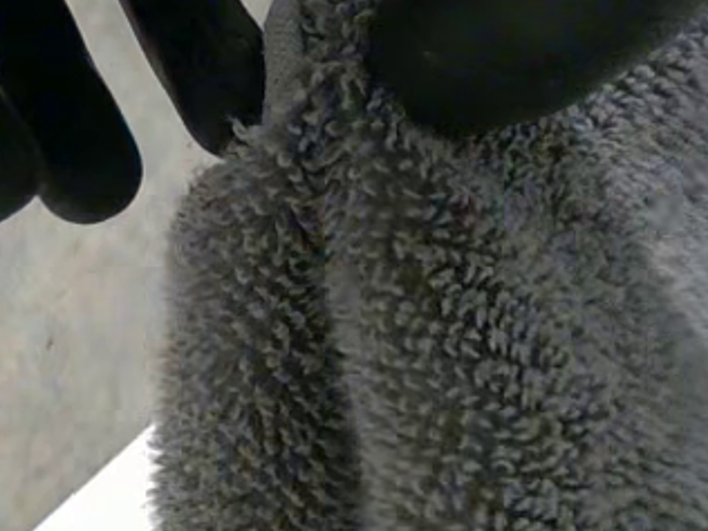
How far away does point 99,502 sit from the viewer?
1.980 ft

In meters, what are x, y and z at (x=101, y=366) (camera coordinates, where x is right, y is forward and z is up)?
(-0.189, 0.643, -0.076)

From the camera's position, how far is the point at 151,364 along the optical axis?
66.0 centimetres

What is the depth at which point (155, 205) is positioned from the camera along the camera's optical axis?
25.58 inches

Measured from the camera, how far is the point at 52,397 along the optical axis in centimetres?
62.7

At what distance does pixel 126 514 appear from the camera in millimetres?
568

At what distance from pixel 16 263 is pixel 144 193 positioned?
10.7 centimetres

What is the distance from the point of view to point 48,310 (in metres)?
0.619

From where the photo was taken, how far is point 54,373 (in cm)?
62.6

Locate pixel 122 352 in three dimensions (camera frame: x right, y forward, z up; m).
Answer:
(-0.175, 0.649, -0.066)

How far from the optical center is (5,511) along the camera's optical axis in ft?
2.032

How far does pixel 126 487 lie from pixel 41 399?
0.307ft

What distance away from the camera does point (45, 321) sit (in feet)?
2.032

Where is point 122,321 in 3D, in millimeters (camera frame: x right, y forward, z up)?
(-174, 647, -42)
